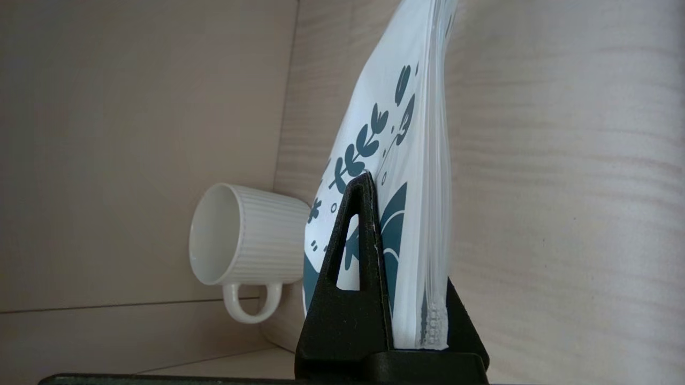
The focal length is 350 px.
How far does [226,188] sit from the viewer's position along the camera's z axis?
32.2cm

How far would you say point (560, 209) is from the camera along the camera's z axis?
0.23 m

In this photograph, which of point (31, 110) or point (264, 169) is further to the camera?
point (264, 169)

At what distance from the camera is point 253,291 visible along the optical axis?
350 millimetres

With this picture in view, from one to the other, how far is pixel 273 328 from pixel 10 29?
33.9cm

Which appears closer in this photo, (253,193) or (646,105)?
(646,105)

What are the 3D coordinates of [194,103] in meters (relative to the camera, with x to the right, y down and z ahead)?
(-0.156, -0.095, 0.360)

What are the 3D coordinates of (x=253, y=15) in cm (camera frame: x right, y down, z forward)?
(-10.9, -21.5, 41.5)

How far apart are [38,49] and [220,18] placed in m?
0.17

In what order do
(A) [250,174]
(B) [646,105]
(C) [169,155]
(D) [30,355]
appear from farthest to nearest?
(A) [250,174] → (C) [169,155] → (D) [30,355] → (B) [646,105]

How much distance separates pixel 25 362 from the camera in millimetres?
258

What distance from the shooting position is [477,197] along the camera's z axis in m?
0.26

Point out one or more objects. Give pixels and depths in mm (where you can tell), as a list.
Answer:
- printed bag [374, 134]
- white ribbed mug [241, 236]: 287 mm

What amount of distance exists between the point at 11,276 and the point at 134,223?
8.8 centimetres

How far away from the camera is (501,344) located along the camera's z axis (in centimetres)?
23.5

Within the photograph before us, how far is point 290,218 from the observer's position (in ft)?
1.10

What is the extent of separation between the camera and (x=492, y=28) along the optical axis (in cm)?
27.9

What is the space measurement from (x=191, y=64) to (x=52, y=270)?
0.23 meters
